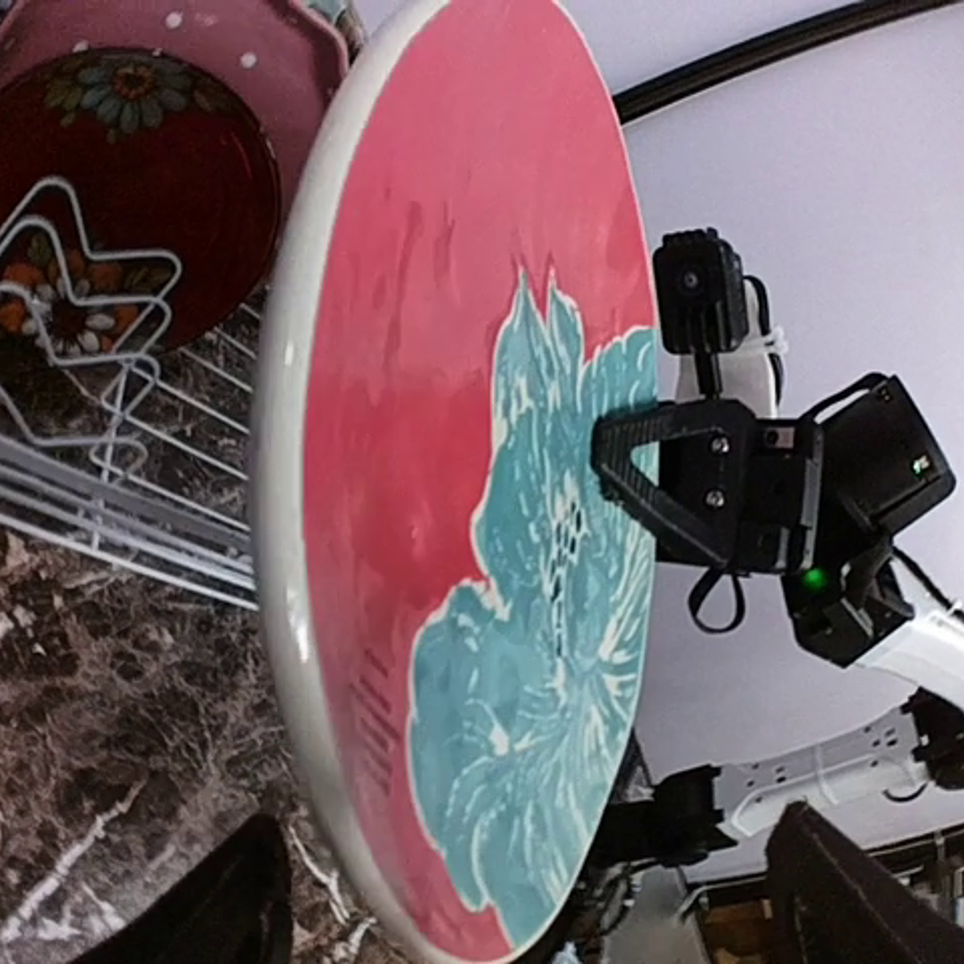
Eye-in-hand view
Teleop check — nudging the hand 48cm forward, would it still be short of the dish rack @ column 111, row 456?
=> No.
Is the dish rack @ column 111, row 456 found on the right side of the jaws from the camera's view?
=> No.
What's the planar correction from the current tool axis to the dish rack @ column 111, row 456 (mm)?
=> Left by 211mm, down by 27mm.
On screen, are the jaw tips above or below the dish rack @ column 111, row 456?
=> Below.
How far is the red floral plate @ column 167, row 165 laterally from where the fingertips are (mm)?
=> Left by 153mm.
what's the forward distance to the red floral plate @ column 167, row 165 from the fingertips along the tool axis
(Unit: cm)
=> Approx. 22.0cm.
